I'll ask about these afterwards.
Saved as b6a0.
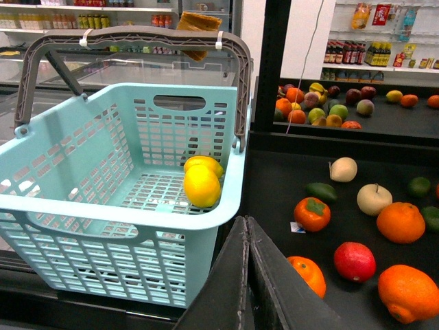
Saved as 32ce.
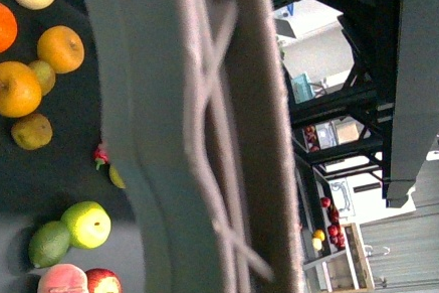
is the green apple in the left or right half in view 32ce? Left.
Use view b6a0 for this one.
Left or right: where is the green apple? Right.
